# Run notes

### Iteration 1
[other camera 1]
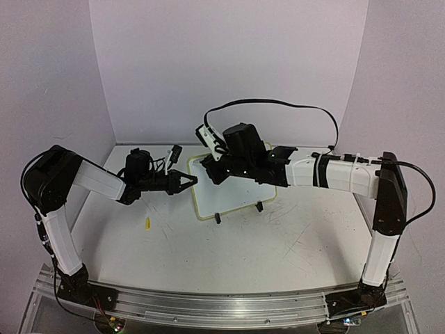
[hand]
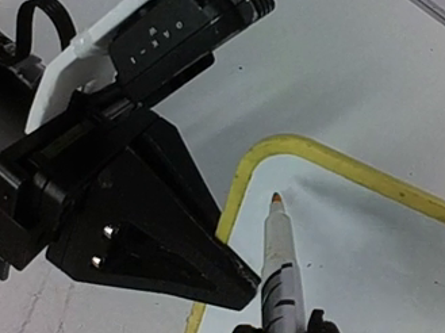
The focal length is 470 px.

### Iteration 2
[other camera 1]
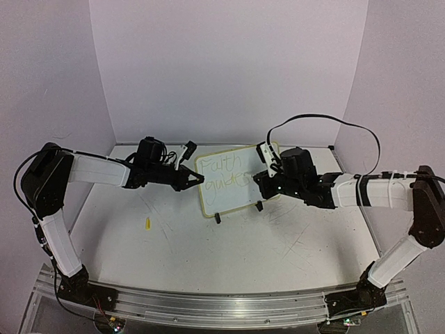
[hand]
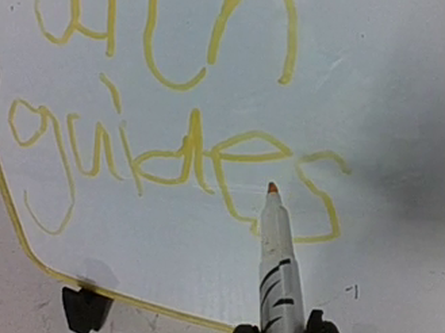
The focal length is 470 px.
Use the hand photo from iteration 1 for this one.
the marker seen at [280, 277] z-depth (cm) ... 11
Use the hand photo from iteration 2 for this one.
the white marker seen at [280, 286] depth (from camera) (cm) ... 11
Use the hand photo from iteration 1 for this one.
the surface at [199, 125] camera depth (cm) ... 40
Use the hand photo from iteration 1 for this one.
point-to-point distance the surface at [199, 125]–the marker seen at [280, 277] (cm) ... 30
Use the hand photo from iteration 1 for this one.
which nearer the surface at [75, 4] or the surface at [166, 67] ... surface at [166, 67]
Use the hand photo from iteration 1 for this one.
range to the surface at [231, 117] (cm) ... 41
